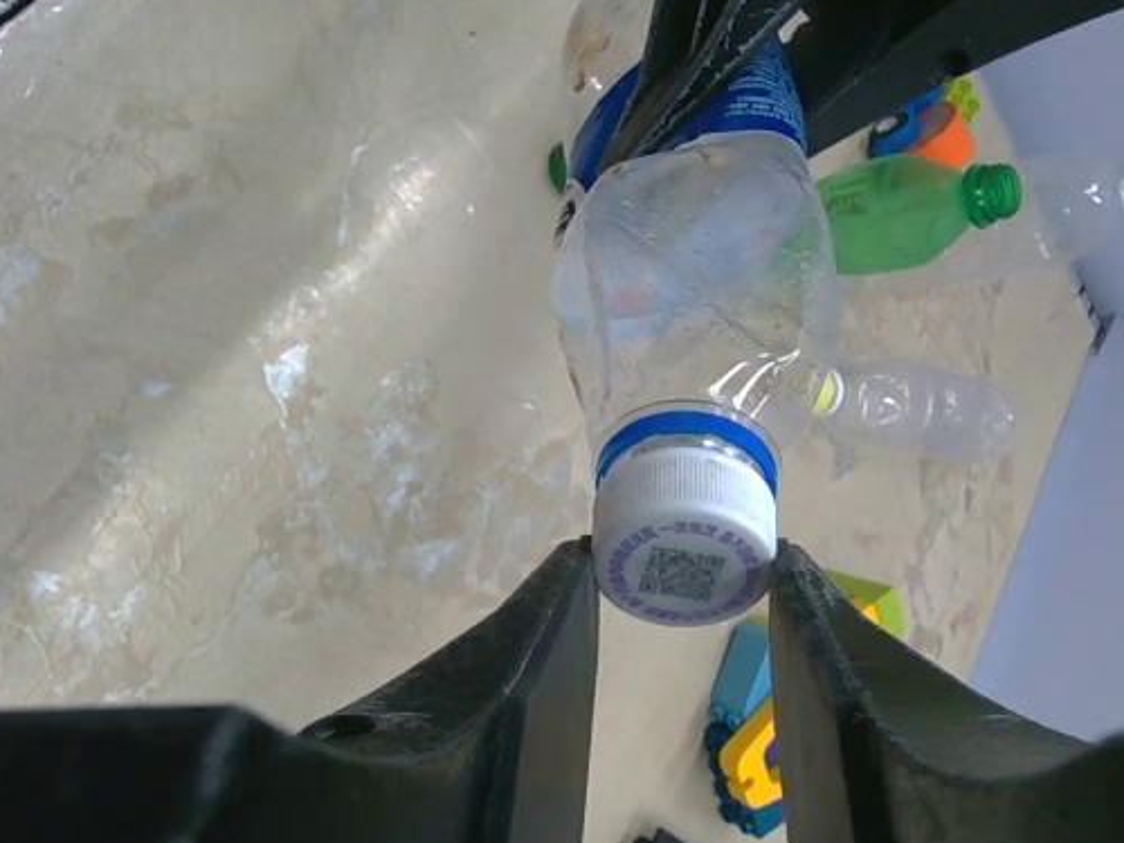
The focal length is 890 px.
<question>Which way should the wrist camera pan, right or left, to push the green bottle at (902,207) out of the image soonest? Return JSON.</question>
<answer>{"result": "left"}</answer>
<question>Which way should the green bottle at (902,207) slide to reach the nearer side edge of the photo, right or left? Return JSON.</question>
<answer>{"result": "right"}</answer>
